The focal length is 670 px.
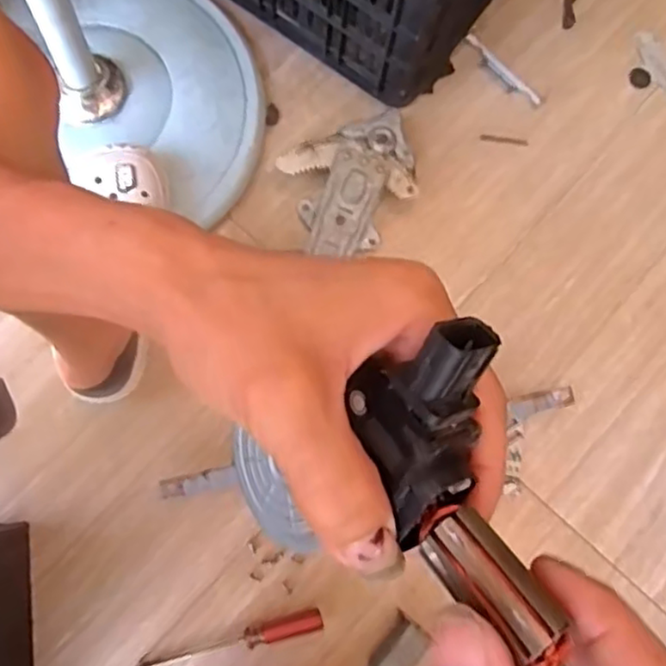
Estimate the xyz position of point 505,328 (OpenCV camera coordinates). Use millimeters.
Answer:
(204, -6, 800)

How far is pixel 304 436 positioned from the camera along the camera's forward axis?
18.4 cm

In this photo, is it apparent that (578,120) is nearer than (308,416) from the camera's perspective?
No

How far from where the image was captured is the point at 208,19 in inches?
31.99

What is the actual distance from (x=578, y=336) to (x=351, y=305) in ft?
2.158

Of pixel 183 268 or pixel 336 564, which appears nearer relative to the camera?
pixel 183 268

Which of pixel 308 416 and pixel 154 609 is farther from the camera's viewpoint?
pixel 154 609

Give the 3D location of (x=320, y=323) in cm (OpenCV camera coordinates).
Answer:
(-0.4, -0.3, 19.8)

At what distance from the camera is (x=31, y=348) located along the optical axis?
73.7 cm

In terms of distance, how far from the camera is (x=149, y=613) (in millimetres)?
704

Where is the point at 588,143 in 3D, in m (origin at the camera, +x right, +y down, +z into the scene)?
(0.316, -0.235, 0.836)

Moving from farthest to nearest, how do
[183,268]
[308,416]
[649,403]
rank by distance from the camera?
1. [649,403]
2. [183,268]
3. [308,416]

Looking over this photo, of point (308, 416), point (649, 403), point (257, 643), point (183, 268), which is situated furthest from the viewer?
point (649, 403)

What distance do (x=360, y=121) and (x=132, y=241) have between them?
64.2cm

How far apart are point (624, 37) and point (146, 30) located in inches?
23.60

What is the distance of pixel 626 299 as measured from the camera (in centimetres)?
80.7

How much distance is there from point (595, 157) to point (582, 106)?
69 millimetres

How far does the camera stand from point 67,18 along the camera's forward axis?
0.625 metres

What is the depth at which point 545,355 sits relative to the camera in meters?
0.790

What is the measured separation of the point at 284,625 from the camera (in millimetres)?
693

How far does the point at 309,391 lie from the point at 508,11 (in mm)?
830

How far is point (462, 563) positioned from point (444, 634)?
2.2 centimetres

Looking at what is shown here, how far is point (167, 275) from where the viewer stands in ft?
0.698
